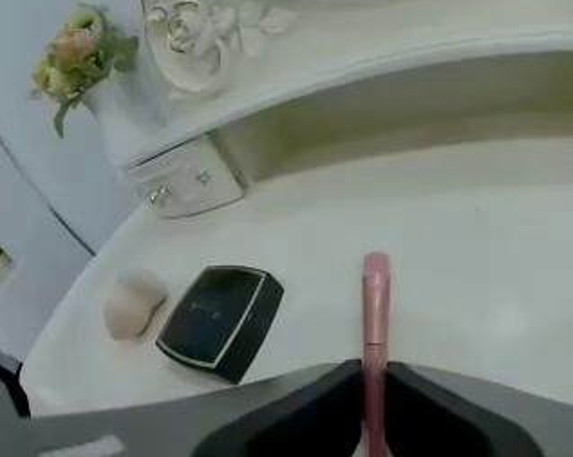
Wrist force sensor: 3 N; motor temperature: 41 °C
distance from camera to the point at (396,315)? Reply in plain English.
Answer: Depth: 4.8 inches.
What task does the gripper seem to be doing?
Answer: It seems to be picking up or putting down a makeup brush on a vanity table.
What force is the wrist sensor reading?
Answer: The wrist force sensor reads 3 N.
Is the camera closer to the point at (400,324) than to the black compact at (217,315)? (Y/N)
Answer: Y.
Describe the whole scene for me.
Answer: A gripper with black fingers is over a white, ornate vanity table with a small drawer and carved flower decoration. A pink brush is between the fingers, and a black compact and a beige makeup sponge sit on the tabletop to the left. A bunch of flowers in a white vase stands in the upper left.
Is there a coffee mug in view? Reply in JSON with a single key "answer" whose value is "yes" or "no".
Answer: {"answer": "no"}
